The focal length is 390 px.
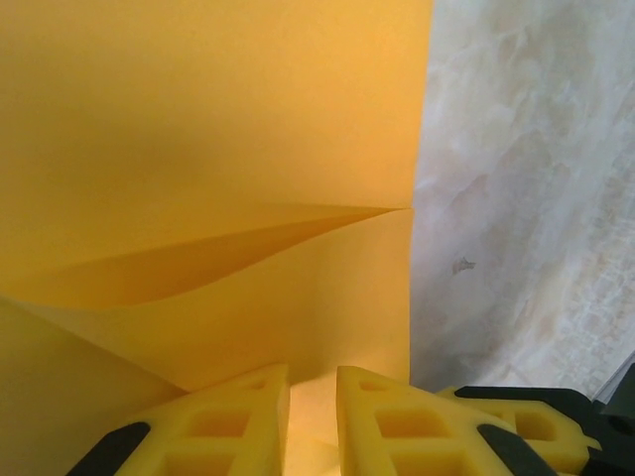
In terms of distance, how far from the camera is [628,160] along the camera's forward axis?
213 mm

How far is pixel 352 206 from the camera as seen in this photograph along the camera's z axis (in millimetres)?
91

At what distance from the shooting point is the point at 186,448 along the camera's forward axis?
0.058 m

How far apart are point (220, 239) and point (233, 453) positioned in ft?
0.116

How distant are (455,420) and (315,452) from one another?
6.0cm

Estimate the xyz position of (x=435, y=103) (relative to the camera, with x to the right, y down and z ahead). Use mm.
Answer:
(32, -35, 99)

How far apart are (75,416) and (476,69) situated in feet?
0.397

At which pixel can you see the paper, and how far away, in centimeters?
(218, 149), 6.7 centimeters

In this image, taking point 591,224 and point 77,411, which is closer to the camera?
point 77,411

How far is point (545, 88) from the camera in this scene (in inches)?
5.21

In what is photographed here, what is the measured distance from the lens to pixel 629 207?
245 millimetres

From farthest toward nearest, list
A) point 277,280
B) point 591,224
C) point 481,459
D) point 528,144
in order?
point 591,224, point 528,144, point 277,280, point 481,459

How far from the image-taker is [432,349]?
13.9 centimetres

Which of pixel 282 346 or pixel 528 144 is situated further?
pixel 528 144

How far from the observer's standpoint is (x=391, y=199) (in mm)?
99

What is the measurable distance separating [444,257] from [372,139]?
55 millimetres

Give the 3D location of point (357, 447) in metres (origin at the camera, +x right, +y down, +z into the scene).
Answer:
(0.007, 0.031, 0.059)

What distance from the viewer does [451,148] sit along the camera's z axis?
0.110m
